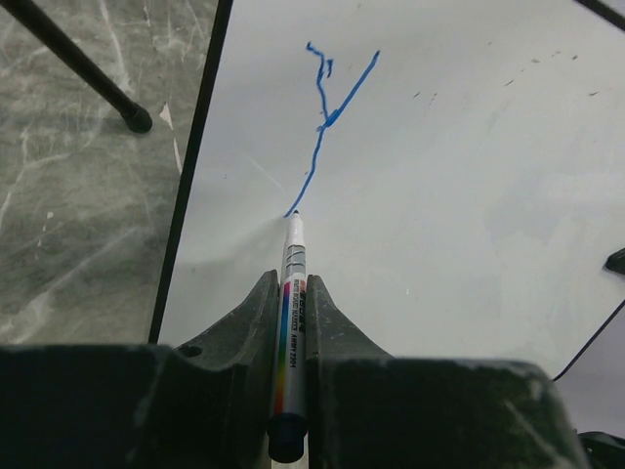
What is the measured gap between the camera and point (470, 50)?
0.637 ft

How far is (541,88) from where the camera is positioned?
21.6 cm

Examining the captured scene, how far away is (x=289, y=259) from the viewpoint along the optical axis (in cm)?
16.0

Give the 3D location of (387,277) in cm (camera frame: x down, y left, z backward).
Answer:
(2.8, -5.2, -26.4)

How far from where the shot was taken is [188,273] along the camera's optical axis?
0.729 ft

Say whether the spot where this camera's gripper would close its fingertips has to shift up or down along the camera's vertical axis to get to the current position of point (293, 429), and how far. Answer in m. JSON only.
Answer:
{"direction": "down", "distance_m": 0.023}

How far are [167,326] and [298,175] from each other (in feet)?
0.415

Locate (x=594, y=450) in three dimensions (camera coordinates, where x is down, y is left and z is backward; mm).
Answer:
(231, -306, -410)

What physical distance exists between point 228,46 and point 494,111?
0.492 ft

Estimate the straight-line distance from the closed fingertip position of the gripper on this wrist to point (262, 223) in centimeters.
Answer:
7.5

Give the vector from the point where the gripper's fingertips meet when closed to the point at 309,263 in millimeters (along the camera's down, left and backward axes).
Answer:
(-1, -5, -90)

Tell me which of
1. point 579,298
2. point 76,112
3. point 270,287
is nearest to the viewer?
point 270,287

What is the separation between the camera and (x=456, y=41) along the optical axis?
0.190m

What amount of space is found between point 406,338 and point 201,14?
1.292 feet

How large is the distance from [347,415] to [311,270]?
210 millimetres

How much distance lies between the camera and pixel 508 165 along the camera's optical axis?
0.783 feet

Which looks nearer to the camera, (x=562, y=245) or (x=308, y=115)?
(x=308, y=115)

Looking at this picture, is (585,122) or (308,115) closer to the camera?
(308,115)

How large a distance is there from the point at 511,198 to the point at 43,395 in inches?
10.79

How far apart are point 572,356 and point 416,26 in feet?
1.238

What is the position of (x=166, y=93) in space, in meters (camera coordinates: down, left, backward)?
(-0.130, 0.131, -0.344)

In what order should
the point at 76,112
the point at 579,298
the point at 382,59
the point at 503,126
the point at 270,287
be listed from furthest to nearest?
the point at 579,298, the point at 76,112, the point at 503,126, the point at 382,59, the point at 270,287

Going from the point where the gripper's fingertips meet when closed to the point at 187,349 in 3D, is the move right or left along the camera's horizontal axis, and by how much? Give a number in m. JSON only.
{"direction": "left", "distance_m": 0.019}

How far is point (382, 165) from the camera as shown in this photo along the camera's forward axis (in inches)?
8.53

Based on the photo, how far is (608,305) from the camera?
357mm

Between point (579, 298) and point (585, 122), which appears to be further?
point (579, 298)

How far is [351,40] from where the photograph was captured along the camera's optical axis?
178 mm
